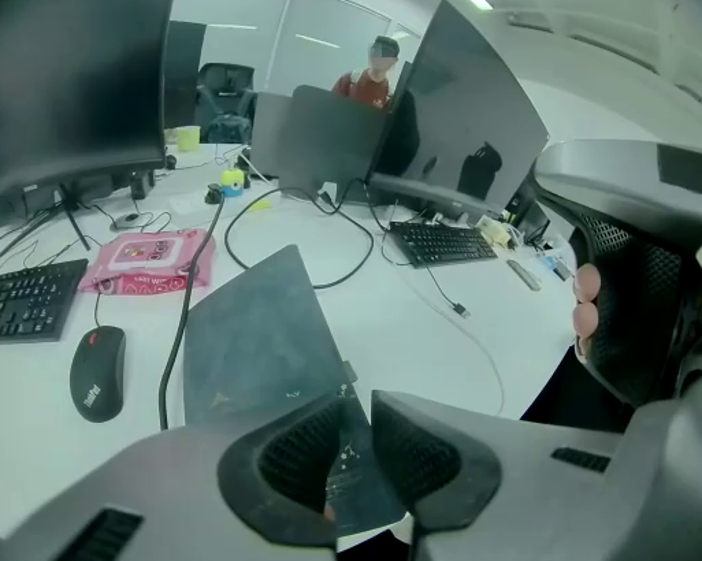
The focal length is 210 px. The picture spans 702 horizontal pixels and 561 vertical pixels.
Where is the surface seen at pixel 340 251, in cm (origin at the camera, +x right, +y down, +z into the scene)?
(-2.1, -5.6, 38.7)

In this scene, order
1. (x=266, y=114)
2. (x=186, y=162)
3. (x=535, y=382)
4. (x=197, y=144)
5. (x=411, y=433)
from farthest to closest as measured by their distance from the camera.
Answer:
1. (x=197, y=144)
2. (x=186, y=162)
3. (x=266, y=114)
4. (x=535, y=382)
5. (x=411, y=433)

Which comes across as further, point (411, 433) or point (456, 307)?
point (456, 307)

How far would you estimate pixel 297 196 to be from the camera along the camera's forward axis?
1.624 feet

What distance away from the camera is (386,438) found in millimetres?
86

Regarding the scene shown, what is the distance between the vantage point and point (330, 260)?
1.172 ft

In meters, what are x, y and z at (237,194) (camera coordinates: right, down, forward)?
(-0.226, -0.172, 0.371)

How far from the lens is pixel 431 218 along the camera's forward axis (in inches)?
23.35

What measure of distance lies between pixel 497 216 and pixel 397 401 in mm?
892

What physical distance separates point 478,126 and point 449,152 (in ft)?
0.335

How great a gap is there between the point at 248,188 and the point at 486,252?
709 millimetres

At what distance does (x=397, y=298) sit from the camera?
333 millimetres

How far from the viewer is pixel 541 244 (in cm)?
113.7

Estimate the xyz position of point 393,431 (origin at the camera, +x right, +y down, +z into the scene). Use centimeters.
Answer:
(2.0, 7.0, 8.2)

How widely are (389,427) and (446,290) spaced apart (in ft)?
1.188

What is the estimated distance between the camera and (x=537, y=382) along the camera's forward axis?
0.275m

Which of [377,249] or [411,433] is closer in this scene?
[411,433]

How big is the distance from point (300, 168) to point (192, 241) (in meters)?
0.303

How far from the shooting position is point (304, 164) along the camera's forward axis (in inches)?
17.42

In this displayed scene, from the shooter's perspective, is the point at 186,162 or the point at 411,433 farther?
the point at 186,162

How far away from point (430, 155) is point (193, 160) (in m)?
0.746

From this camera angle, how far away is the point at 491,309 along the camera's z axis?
0.398 metres

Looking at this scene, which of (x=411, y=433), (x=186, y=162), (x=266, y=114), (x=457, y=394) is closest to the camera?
(x=411, y=433)
